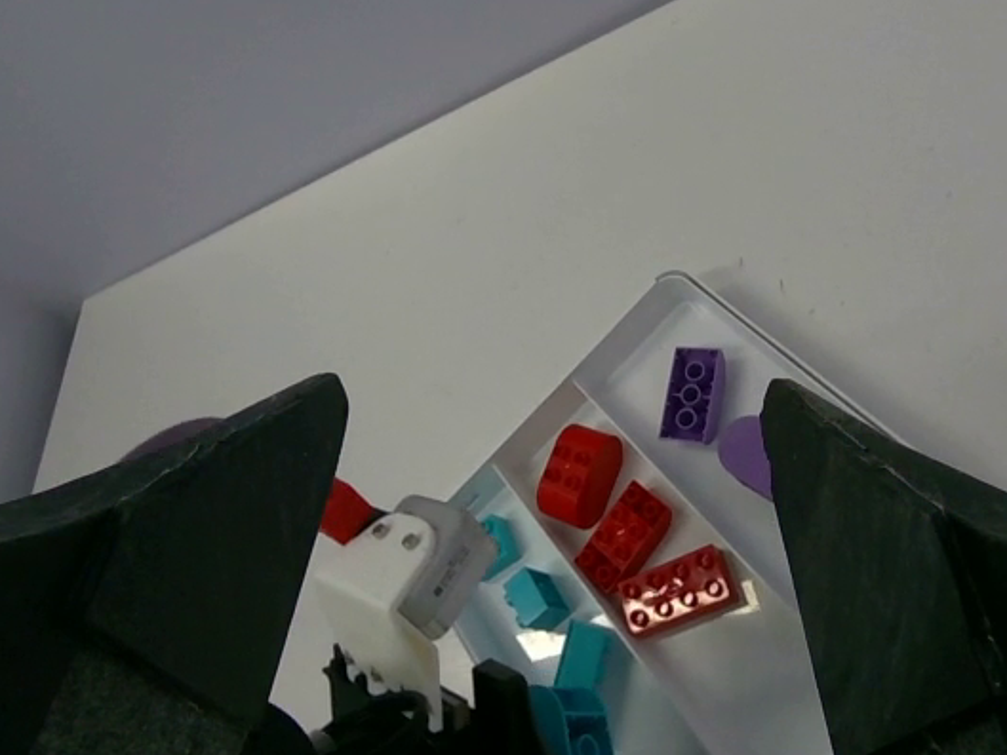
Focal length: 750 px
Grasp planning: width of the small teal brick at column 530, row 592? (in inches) 1
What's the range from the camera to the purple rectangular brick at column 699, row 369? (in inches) 19
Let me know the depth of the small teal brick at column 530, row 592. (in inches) 18
